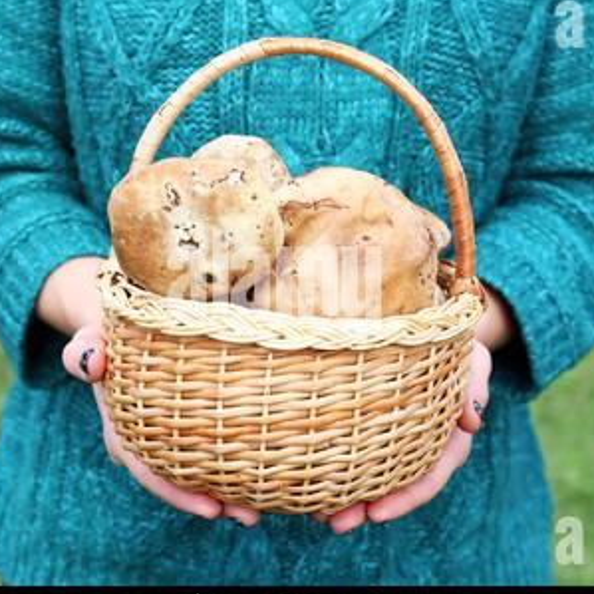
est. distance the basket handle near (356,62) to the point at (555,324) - 0.27 m
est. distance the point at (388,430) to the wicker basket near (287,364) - 0.08 m
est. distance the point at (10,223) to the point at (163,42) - 0.16 m
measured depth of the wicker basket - 1.10 m
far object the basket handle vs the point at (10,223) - the point at (10,223)
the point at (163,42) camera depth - 1.27 m
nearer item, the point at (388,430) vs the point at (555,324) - the point at (388,430)
